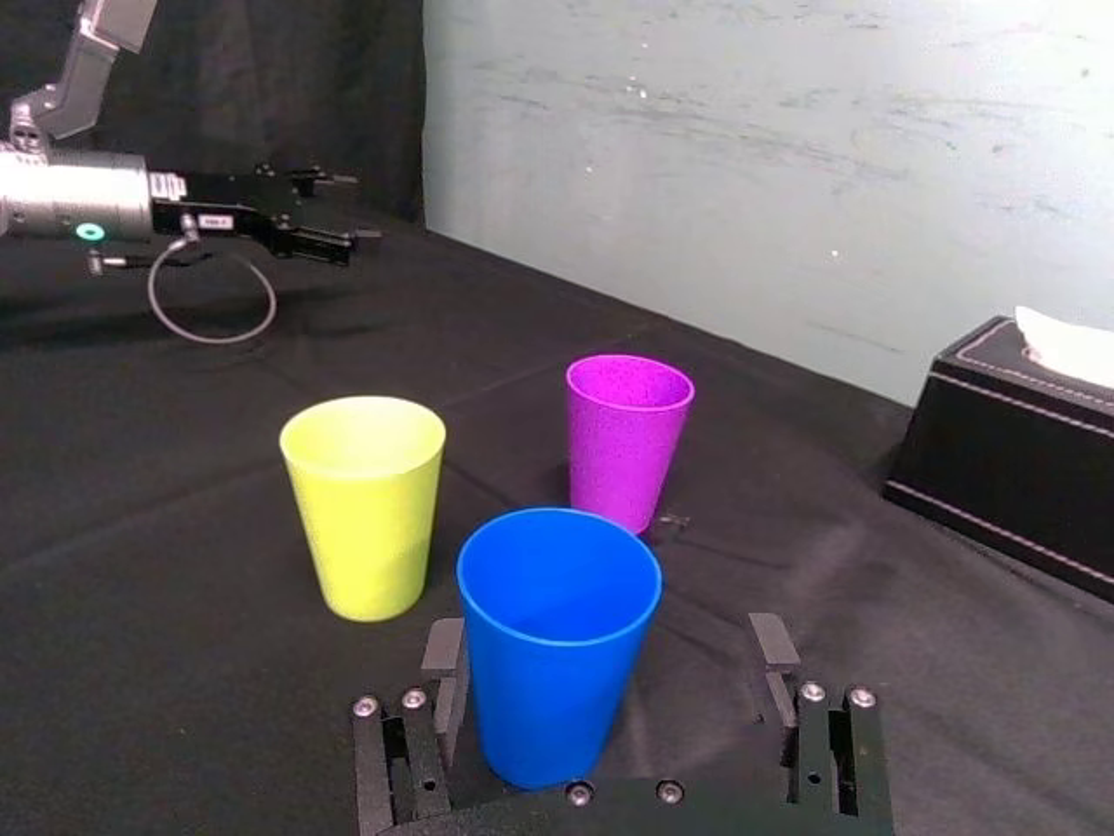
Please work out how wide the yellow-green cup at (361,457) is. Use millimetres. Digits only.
52

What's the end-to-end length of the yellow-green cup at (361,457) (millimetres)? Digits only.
95

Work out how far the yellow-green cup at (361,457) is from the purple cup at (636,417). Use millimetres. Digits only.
125

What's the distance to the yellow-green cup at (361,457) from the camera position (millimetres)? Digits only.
303

